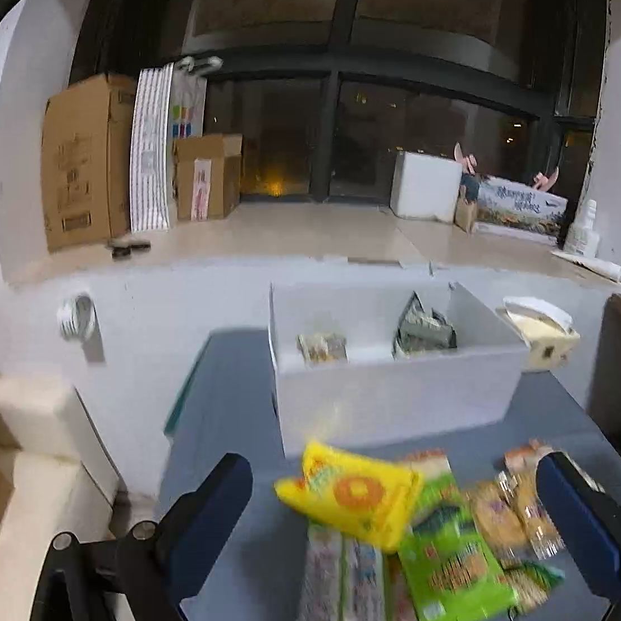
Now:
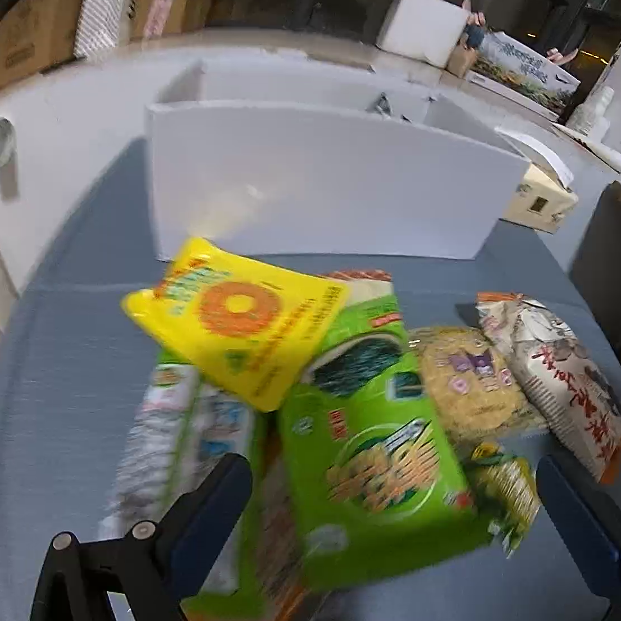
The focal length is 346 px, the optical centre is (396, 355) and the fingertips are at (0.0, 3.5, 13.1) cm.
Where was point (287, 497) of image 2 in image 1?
[408, 593]
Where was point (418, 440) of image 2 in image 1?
[475, 553]
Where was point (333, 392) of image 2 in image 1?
[426, 536]
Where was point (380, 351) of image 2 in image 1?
[449, 511]
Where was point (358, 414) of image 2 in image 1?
[440, 546]
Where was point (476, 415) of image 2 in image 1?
[510, 535]
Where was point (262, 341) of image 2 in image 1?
[378, 513]
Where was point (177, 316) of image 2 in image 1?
[319, 500]
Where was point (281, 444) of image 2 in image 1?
[402, 567]
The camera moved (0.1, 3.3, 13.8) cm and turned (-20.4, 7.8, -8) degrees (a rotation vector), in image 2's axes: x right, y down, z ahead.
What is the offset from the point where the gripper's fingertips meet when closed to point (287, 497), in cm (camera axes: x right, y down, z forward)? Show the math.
Match in image 1: (408, 593)
Lens distortion: too large to triangulate
Estimated depth ≈ 14.0 cm
Right of the camera ≈ -4.9 cm
Down from the camera ≈ 6.4 cm
From the fingertips = (right, down, depth) - fingertips = (-4.9, 6.4, 14.0) - (0.0, 3.5, 13.1) = (-4.9, 2.9, 0.9) cm
Between the fingers? no
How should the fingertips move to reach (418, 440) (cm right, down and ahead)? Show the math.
Match in image 1: (475, 553)
Lens distortion: too large to triangulate
Estimated depth ≈ 14.4 cm
Right of the camera = (x - centre x) × depth / focal length = (418 - 396) × 14.4 / 346 = 0.9 cm
Down from the camera = (y - centre y) × depth / focal length = (440 - 355) × 14.4 / 346 = 3.5 cm
From the fingertips = (right, down, depth) - fingertips = (0.9, 3.5, 14.4) - (0.0, 3.5, 13.1) = (0.9, 0.0, 1.3) cm
Between the fingers? maybe
